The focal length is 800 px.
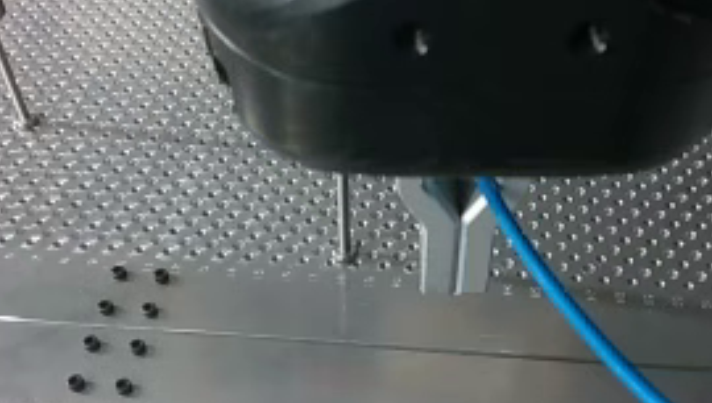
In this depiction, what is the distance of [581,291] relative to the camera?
1.864 ft

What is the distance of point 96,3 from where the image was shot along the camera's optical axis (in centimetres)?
81.7

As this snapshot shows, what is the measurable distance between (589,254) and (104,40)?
489 millimetres

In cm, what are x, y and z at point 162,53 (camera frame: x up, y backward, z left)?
(13.7, -76.2, 18.0)

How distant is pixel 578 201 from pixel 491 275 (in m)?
0.107

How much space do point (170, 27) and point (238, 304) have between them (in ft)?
1.132

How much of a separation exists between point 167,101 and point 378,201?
0.720 feet

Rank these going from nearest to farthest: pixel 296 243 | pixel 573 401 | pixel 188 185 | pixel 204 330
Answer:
pixel 573 401 → pixel 204 330 → pixel 296 243 → pixel 188 185

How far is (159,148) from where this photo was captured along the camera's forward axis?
673mm

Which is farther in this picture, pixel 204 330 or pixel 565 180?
pixel 565 180

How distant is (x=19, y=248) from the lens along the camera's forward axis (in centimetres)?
59.8

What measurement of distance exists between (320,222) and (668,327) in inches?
10.40

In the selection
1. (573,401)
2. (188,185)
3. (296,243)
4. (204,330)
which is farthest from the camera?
(188,185)

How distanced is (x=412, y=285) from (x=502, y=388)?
3.98 inches

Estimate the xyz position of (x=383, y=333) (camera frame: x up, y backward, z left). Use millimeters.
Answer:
(-90, -545, -19)

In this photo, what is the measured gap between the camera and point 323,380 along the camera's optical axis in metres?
0.519

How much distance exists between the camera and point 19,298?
566 mm

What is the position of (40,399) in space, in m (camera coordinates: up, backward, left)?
(-0.125, -0.512, 0.198)

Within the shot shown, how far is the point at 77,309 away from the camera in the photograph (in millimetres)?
560

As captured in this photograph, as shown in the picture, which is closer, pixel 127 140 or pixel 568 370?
pixel 568 370

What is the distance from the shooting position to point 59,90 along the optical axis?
726mm

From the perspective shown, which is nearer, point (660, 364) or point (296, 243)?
point (660, 364)

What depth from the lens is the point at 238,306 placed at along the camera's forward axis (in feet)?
1.841
